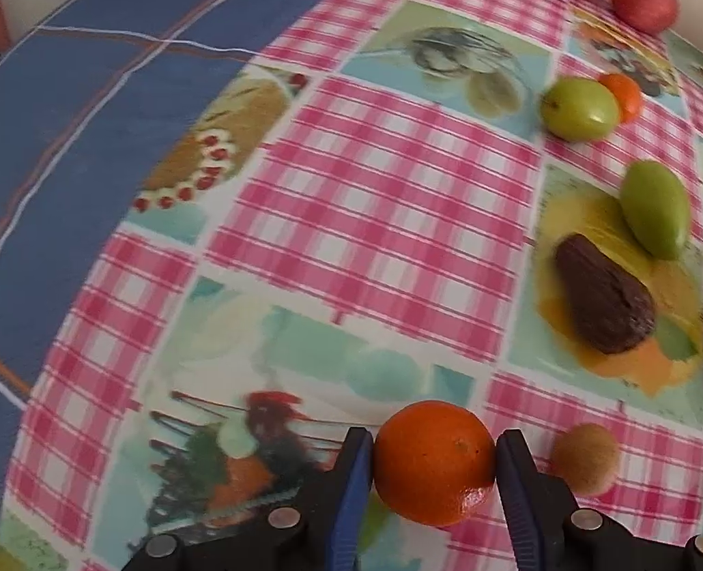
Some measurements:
<question>What's the depth to the surface at 276,368?</question>
<answer>14.3 centimeters, roughly.</answer>
<question>From where the camera is, is the surface at 499,462 the more distant one compared to the surface at 327,50?</question>
<answer>No</answer>
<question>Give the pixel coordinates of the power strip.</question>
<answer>I can't answer that: there isn't a power strip in the photo.</answer>
<question>Distance of the small brown kiwi from camera < 5 centimeters?</question>
<answer>No</answer>
